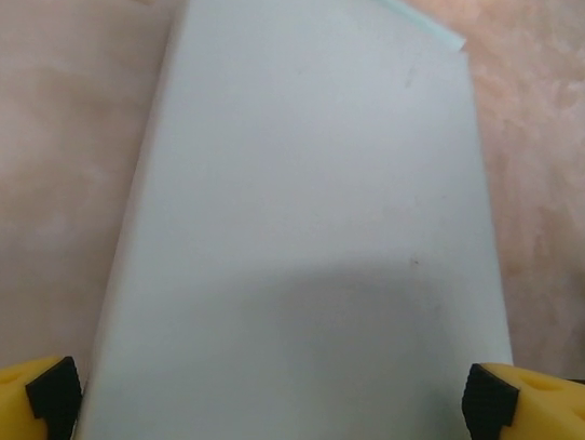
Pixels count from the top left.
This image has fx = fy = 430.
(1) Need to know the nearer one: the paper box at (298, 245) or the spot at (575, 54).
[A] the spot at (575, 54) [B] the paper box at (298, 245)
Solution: [B] the paper box at (298, 245)
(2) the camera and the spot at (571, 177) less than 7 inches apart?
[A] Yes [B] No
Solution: [B] No
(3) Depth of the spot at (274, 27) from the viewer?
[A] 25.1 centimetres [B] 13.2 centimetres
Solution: [B] 13.2 centimetres
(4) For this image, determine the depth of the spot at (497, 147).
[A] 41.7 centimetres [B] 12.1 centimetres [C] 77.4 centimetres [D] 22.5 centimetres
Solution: [D] 22.5 centimetres
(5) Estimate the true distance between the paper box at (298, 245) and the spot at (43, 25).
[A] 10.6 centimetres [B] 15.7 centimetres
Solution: [A] 10.6 centimetres
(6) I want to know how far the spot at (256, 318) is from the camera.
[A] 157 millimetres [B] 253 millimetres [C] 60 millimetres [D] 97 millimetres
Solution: [D] 97 millimetres
